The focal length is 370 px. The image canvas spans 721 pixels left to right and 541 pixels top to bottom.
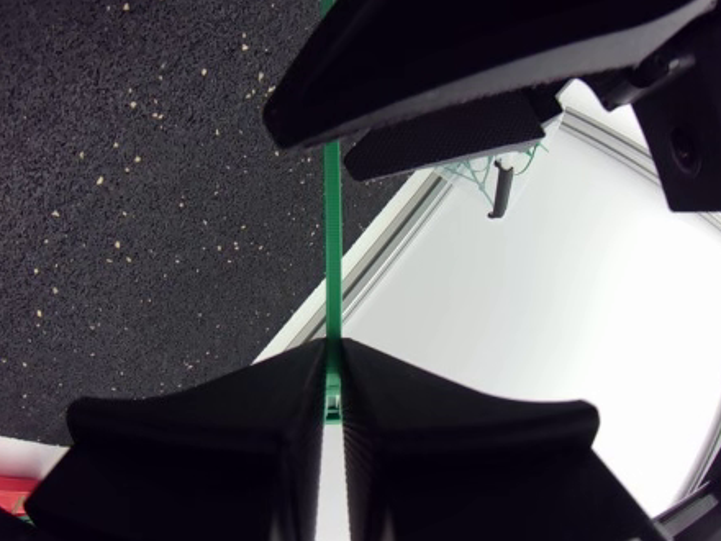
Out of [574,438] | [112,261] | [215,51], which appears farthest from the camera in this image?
[112,261]

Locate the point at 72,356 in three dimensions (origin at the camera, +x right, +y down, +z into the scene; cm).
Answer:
(-25.9, 8.4, 26.0)

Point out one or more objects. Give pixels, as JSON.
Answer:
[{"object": "green cable tie", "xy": [330, 186]}]

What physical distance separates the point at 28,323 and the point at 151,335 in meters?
0.14

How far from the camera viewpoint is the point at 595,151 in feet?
2.19

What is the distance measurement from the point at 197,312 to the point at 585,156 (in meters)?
0.78

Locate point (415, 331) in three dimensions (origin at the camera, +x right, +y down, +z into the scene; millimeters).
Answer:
(93, 104, 620)

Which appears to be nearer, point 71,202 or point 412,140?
point 412,140

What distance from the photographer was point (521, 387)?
0.54 m

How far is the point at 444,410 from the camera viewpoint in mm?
51

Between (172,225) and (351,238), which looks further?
(351,238)

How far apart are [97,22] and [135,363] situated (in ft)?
1.05

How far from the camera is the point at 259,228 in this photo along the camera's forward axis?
1.243 feet

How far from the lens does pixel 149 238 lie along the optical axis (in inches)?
10.83

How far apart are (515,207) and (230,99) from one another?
1.867ft

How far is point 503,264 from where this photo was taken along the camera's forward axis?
629 mm

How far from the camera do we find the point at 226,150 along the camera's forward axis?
0.29 m

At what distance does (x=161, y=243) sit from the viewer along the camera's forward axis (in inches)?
11.32
